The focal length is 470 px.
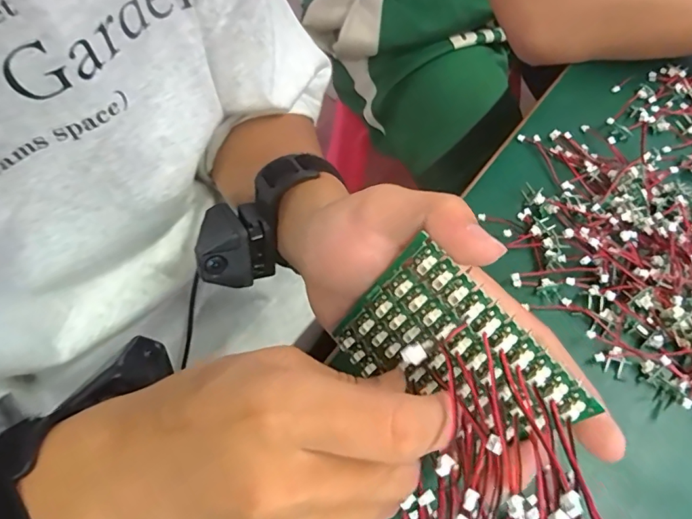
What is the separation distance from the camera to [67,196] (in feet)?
0.853

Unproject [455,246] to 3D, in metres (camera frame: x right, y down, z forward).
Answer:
(0.037, -0.005, 0.160)

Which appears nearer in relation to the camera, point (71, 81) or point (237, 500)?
point (237, 500)

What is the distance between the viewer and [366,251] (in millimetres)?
191

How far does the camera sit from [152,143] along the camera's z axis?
0.269 metres

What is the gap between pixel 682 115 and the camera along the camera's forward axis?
0.346 m

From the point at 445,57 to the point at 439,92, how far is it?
43mm

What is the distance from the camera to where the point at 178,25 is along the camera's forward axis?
24.6 centimetres

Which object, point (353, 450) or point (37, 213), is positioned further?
point (37, 213)

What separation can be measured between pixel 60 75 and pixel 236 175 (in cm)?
16.0

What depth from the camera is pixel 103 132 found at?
0.240 meters

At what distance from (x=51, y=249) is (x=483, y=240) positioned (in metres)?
0.245

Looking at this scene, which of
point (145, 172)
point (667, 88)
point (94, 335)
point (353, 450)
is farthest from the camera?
point (667, 88)

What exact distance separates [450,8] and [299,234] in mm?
464

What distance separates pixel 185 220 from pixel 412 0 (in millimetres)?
418

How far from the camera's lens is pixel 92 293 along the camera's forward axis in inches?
12.80

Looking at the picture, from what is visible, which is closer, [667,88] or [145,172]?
[145,172]

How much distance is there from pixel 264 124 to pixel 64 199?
138 mm

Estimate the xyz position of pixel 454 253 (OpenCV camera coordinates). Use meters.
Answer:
(0.037, -0.002, 0.161)

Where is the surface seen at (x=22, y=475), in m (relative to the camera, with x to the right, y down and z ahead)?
(-0.117, 0.078, 0.181)

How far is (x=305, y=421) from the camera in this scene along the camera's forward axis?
0.144 metres

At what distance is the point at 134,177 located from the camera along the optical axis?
0.271m

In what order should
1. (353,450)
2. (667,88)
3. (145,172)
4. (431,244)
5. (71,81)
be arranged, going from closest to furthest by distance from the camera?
1. (353,450)
2. (431,244)
3. (71,81)
4. (145,172)
5. (667,88)
